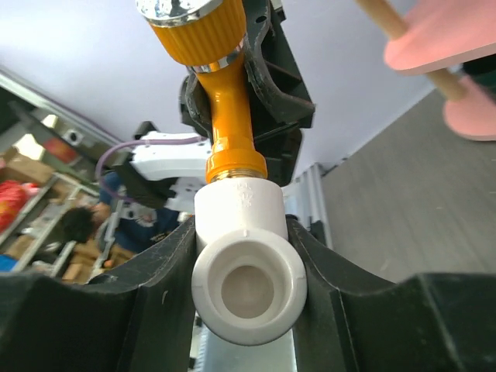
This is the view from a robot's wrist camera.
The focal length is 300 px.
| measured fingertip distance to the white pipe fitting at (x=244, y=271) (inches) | 2 |
